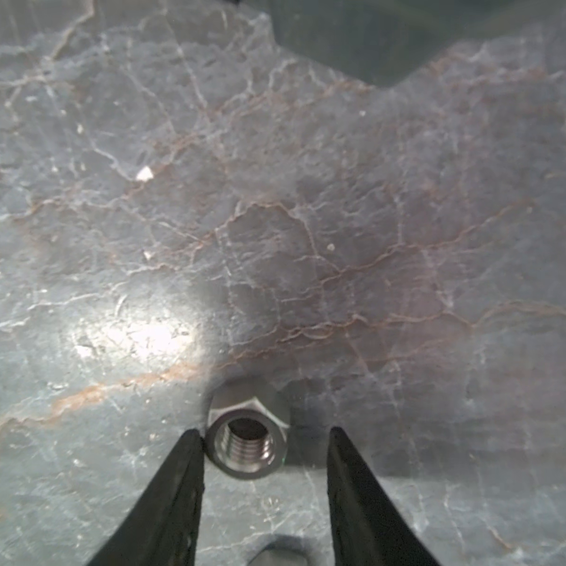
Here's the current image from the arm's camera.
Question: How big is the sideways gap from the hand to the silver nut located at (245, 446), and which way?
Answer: left: 0.005 m

